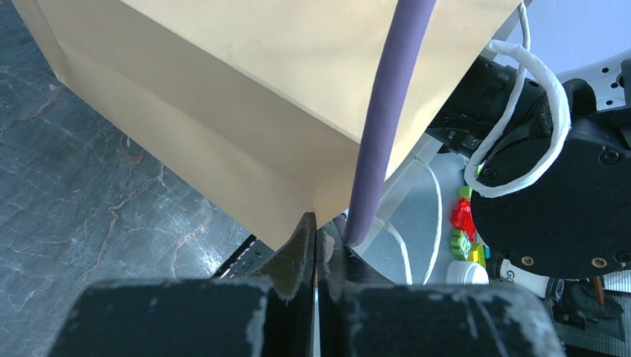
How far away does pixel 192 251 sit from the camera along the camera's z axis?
1.037 ft

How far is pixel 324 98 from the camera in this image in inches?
4.54

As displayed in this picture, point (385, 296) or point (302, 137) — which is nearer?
point (385, 296)

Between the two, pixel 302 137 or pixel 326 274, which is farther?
pixel 302 137

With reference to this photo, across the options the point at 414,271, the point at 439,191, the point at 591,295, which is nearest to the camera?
the point at 414,271

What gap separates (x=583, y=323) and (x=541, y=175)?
13.550 feet

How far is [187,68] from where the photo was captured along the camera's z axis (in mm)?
136

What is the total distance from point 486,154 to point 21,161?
30.7cm

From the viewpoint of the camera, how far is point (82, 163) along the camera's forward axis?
25.8cm

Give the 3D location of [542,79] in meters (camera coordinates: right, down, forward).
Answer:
(0.090, -0.041, 0.128)

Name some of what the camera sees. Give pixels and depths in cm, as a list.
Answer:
- tan paper (246, 142): 14.5 cm

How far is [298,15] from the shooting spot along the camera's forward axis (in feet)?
0.43

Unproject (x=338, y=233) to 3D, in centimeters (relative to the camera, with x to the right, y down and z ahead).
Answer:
(0.6, 1.9, 11.5)

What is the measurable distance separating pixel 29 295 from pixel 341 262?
26.6 centimetres

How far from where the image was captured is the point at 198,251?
0.32 metres

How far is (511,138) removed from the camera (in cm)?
13.2

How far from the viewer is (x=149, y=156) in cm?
29.5

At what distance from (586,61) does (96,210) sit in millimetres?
811
